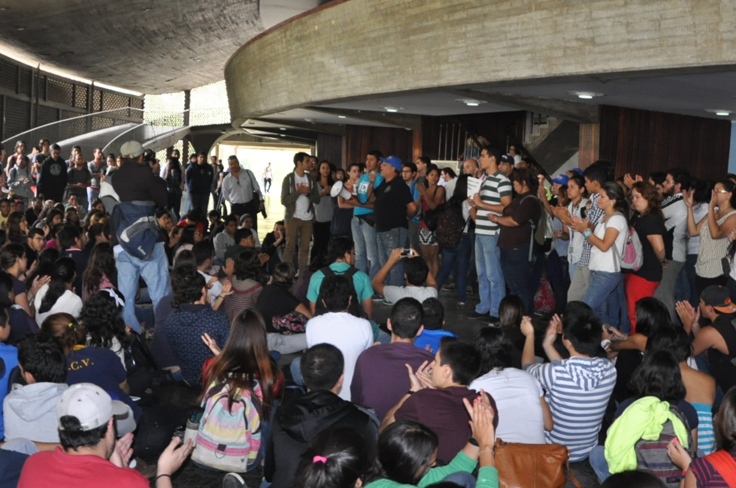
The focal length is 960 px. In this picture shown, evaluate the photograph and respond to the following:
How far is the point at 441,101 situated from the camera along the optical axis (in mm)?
16798

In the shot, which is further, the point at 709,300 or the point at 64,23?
the point at 64,23

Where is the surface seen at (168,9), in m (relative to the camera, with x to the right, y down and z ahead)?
(-5.97, -7.03, 29.16)

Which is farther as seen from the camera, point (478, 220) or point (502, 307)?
point (478, 220)

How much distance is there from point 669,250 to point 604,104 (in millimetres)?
4960

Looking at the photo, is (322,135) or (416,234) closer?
(416,234)

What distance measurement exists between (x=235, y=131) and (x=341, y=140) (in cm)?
724

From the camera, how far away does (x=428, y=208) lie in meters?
14.1

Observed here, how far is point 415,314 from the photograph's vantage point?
18.7 ft

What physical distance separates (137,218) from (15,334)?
366 centimetres

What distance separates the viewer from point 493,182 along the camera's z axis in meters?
10.8

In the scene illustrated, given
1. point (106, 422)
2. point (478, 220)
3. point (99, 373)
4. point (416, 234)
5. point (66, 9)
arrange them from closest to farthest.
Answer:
point (106, 422), point (99, 373), point (478, 220), point (416, 234), point (66, 9)

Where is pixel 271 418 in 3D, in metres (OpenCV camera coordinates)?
(-0.55, 1.00, 5.49)

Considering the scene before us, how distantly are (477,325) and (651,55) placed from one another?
11.3 ft

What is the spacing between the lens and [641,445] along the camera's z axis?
4916mm

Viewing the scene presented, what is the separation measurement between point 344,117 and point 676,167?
8615 mm

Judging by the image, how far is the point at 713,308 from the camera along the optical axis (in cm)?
697

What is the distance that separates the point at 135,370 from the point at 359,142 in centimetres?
2052

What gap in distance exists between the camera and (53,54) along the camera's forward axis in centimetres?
3558

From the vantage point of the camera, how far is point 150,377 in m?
6.86

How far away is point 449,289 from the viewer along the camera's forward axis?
13956 millimetres

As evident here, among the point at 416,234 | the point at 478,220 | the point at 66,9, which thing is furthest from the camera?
the point at 66,9

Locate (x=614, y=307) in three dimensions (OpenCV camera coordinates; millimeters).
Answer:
(2495, 646, 9721)
